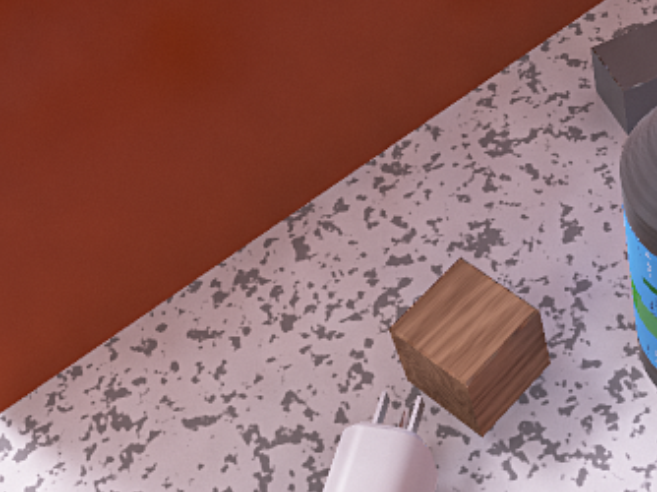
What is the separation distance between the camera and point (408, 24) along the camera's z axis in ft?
1.71

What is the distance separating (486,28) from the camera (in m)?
0.55

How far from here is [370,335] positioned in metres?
0.51

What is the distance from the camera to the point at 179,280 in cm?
54.0

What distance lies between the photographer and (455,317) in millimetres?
460

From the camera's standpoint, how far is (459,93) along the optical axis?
0.57 metres

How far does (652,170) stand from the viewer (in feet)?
1.25
